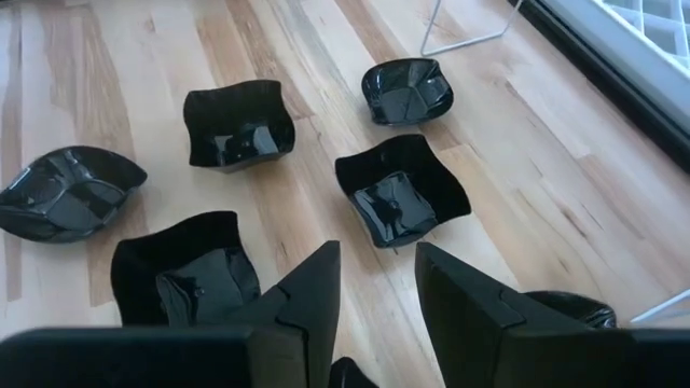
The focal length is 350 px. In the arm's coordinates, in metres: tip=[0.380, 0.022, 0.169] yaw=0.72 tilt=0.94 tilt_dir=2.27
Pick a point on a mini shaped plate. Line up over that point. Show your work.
Mini shaped plate: at (240, 127)
Where the gripper would land: (353, 348)
Offset right in the image ≈ -0.100 m
Offset up in the image ≈ 0.178 m
Image right, in the arm's axes = (cos(yaw), sin(yaw)) = (cos(0.72), sin(0.72)) = (0.752, 0.659)
Image up, in the arm's axes = (-sin(yaw), cos(yaw)) = (-0.659, 0.752)
Move = offset right * image right + offset up * image up = -0.100 * (0.752, 0.659) + 0.178 * (-0.659, 0.752) = (-0.193, 0.068) m
Goal = tip + move = (0.380, 0.022) + (-0.193, 0.068) = (0.187, 0.090) m
Distance to move = sqrt((-0.193)^2 + 0.068^2) = 0.205 m
Already lined up (within 0.02 m)? 0.205 >= 0.02, so no
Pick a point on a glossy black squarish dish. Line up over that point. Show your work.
Glossy black squarish dish: at (63, 198)
Where the gripper would land: (353, 348)
Offset right in the image ≈ -0.226 m
Offset up in the image ≈ 0.101 m
Image right, in the arm's axes = (cos(yaw), sin(yaw)) = (cos(0.72), sin(0.72)) = (0.752, 0.659)
Image up, in the arm's axes = (-sin(yaw), cos(yaw)) = (-0.659, 0.752)
Move = offset right * image right + offset up * image up = -0.226 * (0.752, 0.659) + 0.101 * (-0.659, 0.752) = (-0.237, -0.073) m
Goal = tip + move = (0.380, 0.022) + (-0.237, -0.073) = (0.143, -0.051) m
Distance to move = sqrt((-0.237)^2 + (-0.073)^2) = 0.248 m
Already lined up (within 0.02 m)? 0.248 >= 0.02, so no
